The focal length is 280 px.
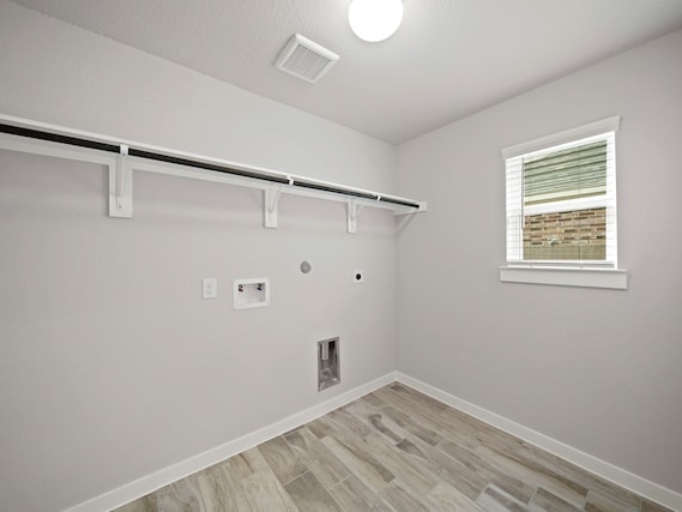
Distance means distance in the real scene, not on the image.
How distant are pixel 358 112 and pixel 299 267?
1.30 meters

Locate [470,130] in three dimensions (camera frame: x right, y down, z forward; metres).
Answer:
(1.04, -1.01, 2.21)

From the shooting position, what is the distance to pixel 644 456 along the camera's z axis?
4.79 ft

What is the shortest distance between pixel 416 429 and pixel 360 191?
179 centimetres

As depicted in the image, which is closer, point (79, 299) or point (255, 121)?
point (79, 299)

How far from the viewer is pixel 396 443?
1.89 meters

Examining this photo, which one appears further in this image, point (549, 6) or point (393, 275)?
point (393, 275)

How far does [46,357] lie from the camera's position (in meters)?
1.30

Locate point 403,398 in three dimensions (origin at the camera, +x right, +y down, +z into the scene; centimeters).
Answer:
(56, 127, 246)

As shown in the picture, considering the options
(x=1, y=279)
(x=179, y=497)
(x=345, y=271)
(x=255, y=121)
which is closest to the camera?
(x=1, y=279)

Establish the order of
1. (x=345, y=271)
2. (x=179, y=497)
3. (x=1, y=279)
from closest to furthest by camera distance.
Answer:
(x=1, y=279) → (x=179, y=497) → (x=345, y=271)

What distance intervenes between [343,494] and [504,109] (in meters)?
2.69

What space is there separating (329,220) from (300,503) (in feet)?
5.88

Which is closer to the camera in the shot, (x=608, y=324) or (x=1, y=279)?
(x=1, y=279)

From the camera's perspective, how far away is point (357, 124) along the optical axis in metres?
2.38

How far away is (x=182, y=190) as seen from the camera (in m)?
1.63

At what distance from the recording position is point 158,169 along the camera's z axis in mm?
1486

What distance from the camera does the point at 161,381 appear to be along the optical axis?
1574 mm

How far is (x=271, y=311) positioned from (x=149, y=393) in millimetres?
798

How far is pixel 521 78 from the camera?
1745mm

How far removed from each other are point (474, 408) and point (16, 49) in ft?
11.2

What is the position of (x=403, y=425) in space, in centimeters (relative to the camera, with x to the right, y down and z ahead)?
(47, 128, 208)

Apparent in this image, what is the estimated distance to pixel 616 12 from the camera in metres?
1.26
